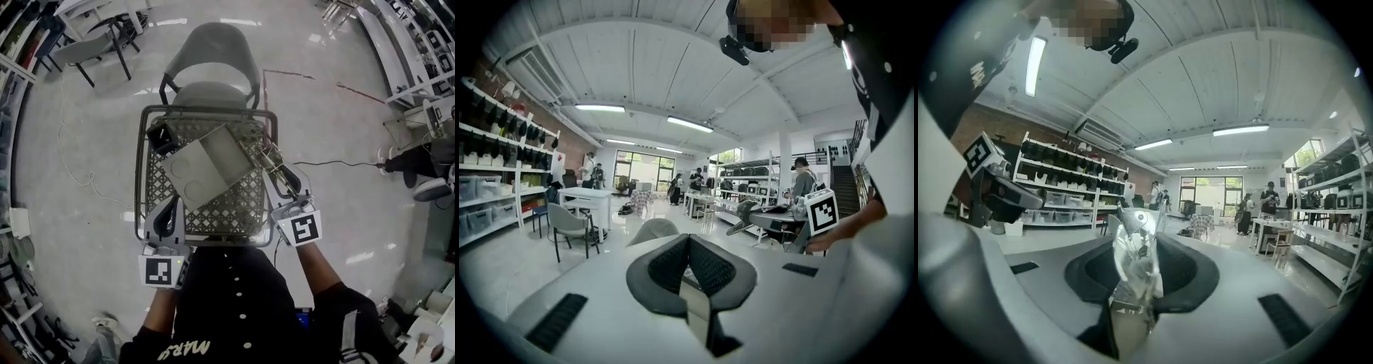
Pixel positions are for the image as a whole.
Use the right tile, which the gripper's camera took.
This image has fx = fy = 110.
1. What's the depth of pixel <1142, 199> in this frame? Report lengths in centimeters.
370.2 centimeters.
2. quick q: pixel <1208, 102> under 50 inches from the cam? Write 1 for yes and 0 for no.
0
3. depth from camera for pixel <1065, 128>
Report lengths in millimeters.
2500 millimeters.
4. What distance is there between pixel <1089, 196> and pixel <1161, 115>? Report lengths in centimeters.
278.4 centimeters.
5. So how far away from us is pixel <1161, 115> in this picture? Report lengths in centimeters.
221.0 centimeters.
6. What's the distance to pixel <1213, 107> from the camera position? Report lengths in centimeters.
167.3 centimeters.
